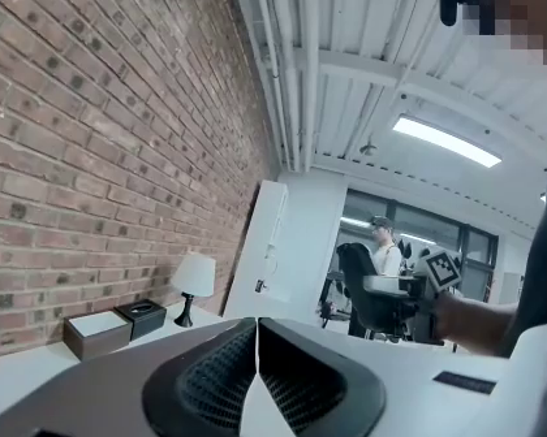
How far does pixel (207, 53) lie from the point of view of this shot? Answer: Maybe 30.3in.
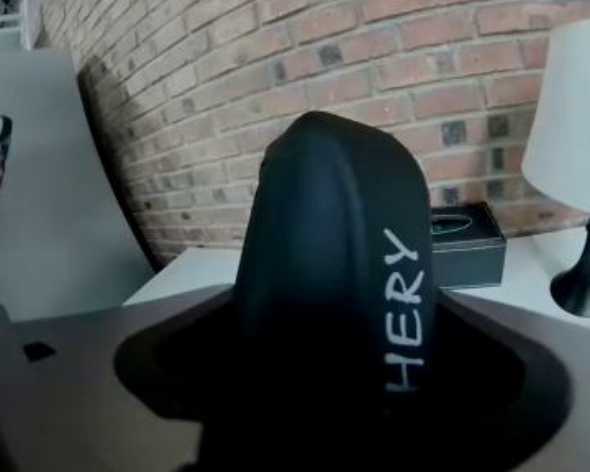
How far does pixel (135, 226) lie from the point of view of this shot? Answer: Maybe 39.3in.
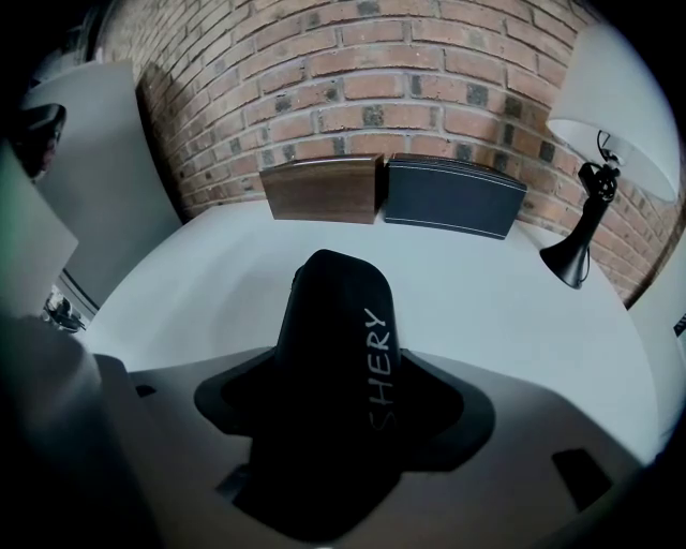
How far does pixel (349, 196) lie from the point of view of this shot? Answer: Maybe 9.1in.
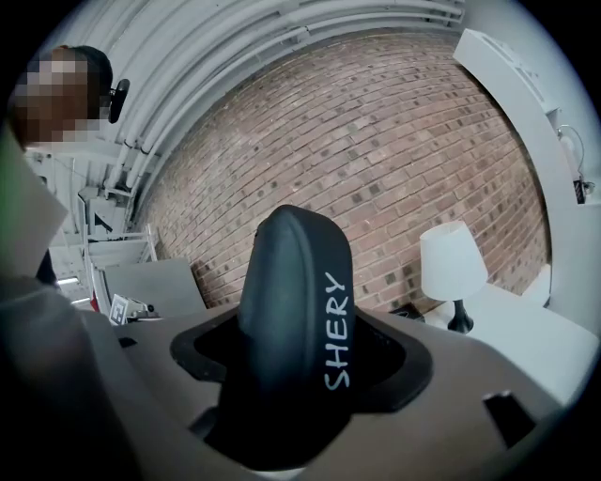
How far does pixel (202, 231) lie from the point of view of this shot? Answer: Maybe 31.6in.
